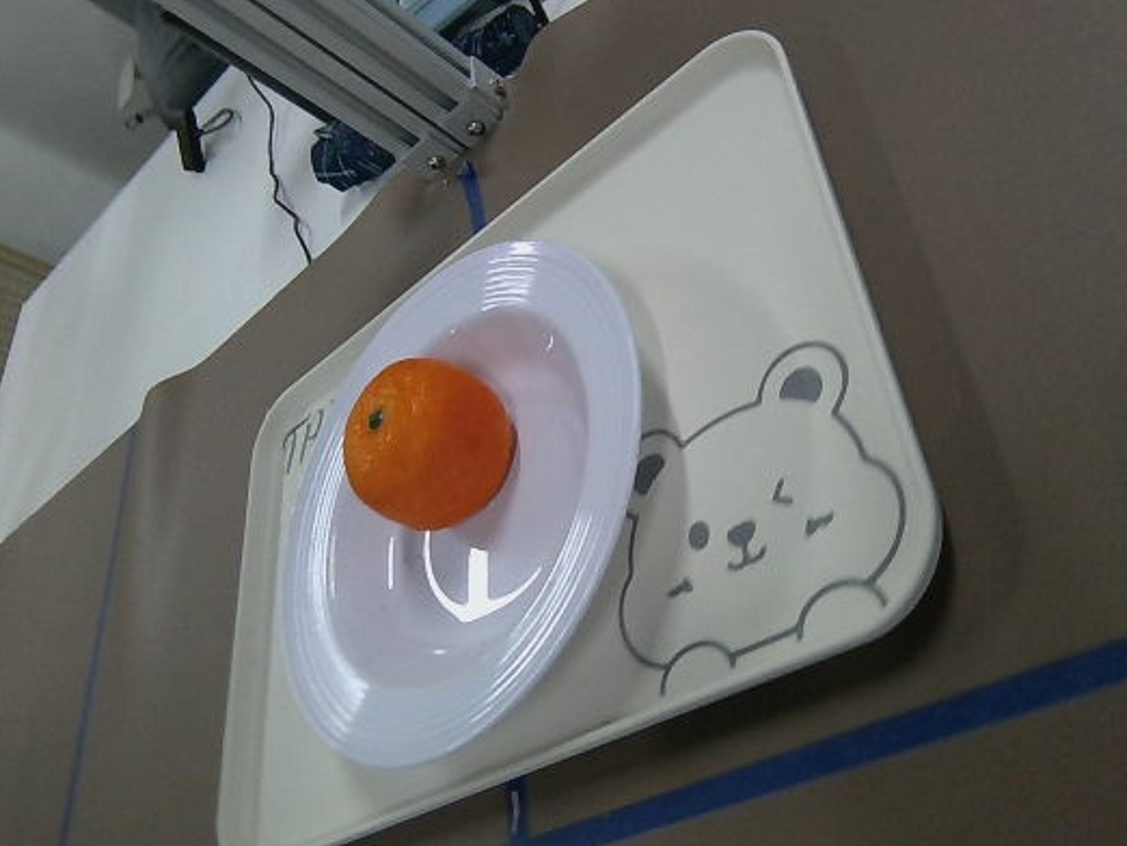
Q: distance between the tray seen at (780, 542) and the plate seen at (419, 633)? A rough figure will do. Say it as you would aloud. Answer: One hundred seventy-eight millimetres
